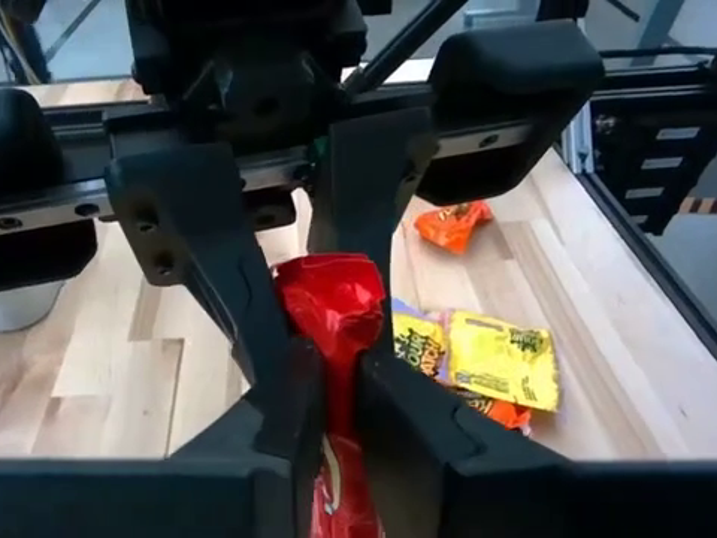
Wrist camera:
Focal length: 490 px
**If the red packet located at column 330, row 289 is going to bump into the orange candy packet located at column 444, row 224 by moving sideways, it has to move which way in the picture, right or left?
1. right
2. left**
1

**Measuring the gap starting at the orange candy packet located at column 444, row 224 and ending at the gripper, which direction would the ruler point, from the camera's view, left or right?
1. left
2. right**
1

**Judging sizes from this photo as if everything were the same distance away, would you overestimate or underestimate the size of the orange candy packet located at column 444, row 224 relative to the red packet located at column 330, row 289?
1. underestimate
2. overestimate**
1

